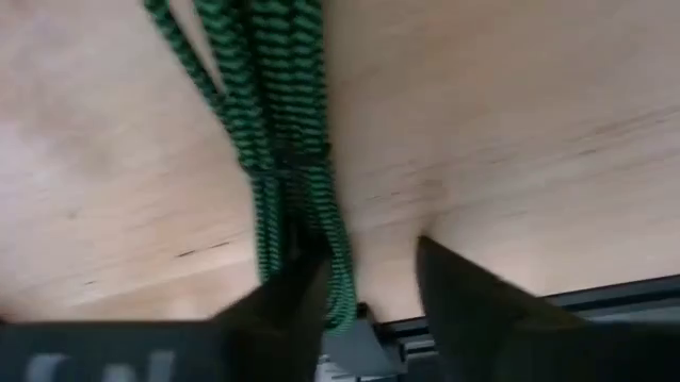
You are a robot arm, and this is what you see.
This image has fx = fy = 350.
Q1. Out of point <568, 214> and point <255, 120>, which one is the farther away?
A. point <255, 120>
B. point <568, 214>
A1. B.

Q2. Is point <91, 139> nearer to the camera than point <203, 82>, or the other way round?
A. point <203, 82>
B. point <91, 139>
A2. A.

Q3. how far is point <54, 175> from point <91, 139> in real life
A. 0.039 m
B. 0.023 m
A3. B.

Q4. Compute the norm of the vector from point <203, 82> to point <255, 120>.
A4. 0.014 m

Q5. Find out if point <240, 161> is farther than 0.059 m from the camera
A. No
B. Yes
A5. B.

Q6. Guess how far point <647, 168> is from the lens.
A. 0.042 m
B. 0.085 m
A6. B.

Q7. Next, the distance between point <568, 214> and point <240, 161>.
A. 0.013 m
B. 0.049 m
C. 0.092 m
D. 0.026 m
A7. C.

